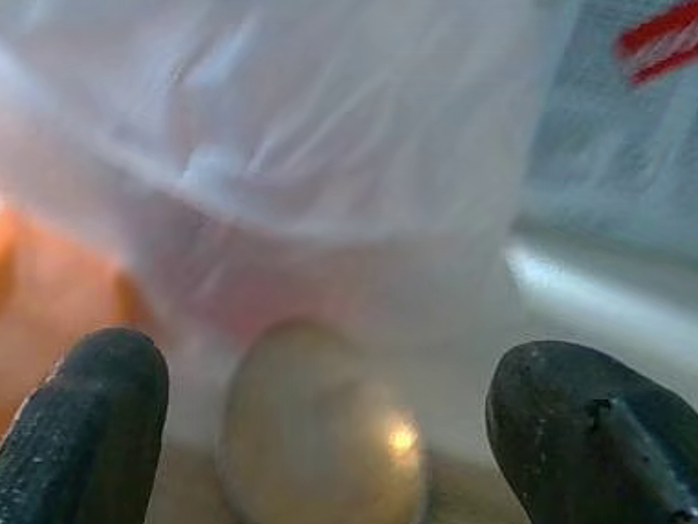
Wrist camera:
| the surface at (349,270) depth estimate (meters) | 0.169 |
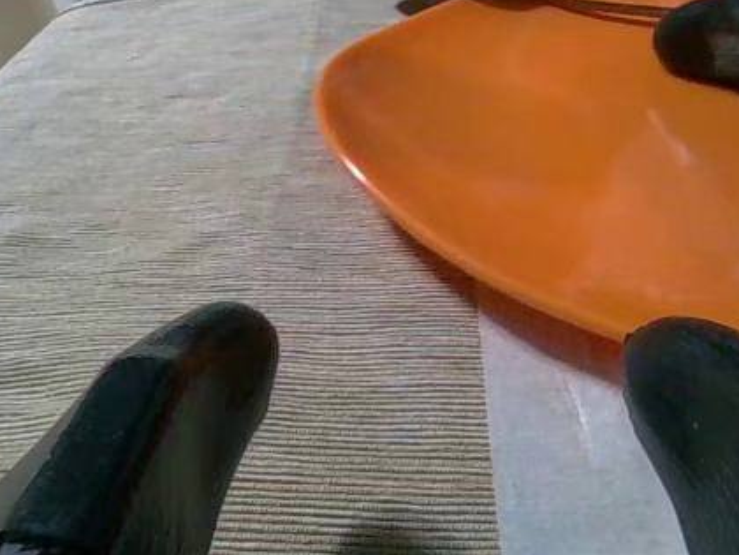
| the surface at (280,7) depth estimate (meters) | 0.295 |
